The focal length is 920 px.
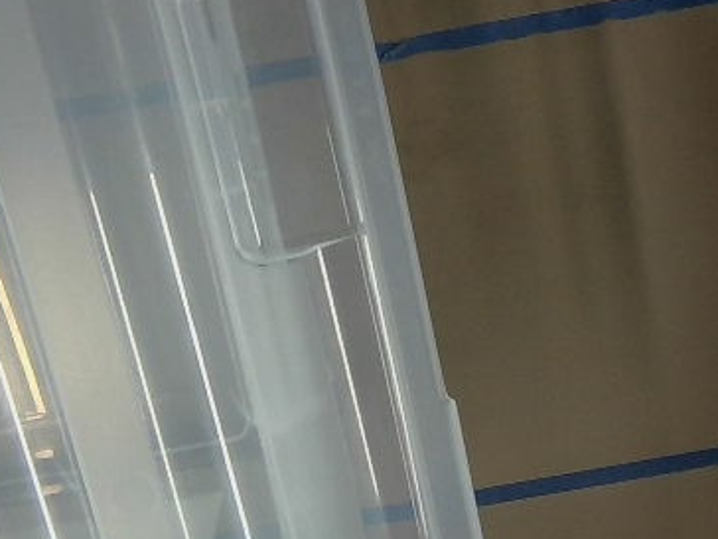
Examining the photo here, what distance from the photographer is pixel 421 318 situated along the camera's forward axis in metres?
0.292

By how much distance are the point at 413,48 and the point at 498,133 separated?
0.059 m

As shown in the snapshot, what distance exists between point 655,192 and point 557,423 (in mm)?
132

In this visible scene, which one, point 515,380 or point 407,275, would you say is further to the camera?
point 515,380

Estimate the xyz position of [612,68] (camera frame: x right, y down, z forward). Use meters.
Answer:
(0.125, -0.099, 0.449)

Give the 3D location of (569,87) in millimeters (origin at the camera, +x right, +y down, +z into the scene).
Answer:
(104, -90, 451)

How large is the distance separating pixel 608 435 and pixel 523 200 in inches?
5.37

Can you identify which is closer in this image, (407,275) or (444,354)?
(407,275)

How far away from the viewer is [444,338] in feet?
1.568

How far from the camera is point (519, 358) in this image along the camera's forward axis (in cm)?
47.9

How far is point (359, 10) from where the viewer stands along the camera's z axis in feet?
0.976

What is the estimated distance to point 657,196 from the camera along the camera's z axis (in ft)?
1.516

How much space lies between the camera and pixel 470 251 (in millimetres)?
468

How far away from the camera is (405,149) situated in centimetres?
46.0

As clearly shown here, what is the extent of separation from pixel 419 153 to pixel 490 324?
9.6 cm

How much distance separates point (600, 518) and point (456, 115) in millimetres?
233

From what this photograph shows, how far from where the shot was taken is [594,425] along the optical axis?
1.598 feet

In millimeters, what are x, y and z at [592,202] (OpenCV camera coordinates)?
(119, -34, 463)

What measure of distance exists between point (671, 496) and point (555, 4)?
26.8 centimetres

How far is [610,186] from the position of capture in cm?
46.1
